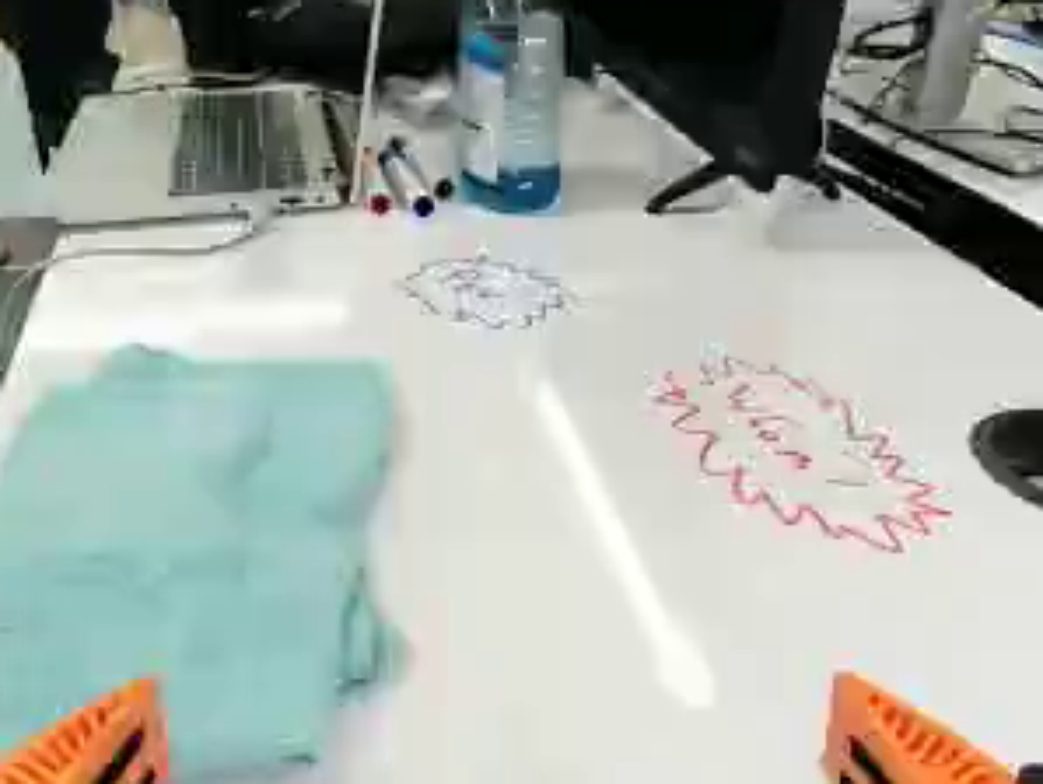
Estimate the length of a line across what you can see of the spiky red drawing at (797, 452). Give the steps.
Real size ~ 15.1 cm
Edges: (649, 390), (950, 516)
Size in pixels = sqrt((950 - 649)**2 + (516 - 390)**2) = 326 px
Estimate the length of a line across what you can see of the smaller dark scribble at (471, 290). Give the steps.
Real size ~ 9.9 cm
Edges: (404, 290), (561, 290)
Size in pixels = 561 - 404 = 157 px
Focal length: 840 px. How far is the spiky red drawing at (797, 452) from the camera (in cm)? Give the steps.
Distance from the camera = focal length * real size / size in pixels = 840 * 15.1 / 326 = 38.9 cm
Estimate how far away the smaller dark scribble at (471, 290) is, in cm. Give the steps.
Distance from the camera = focal length * real size / size in pixels = 840 * 9.9 / 157 = 53.0 cm
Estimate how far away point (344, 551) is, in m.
0.326
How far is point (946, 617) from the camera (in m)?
0.314
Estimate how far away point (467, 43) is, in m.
0.577
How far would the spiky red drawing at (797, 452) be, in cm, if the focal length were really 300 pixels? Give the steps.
Distance from the camera = focal length * real size / size in pixels = 300 * 15.1 / 326 = 13.9 cm
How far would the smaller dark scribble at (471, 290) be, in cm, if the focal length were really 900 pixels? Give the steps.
Distance from the camera = focal length * real size / size in pixels = 900 * 9.9 / 157 = 56.8 cm
